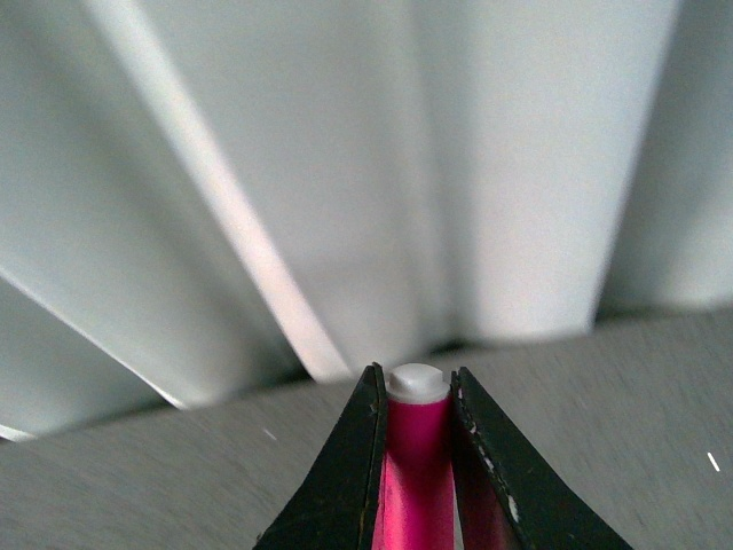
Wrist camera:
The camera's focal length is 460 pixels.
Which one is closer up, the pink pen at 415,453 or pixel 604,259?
pink pen at 415,453
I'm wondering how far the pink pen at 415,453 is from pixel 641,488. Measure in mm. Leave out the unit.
287
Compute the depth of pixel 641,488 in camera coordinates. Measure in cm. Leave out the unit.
29.4
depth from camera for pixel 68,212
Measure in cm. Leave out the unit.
24.9
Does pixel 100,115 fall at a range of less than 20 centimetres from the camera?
no
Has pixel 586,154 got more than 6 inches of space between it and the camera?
yes
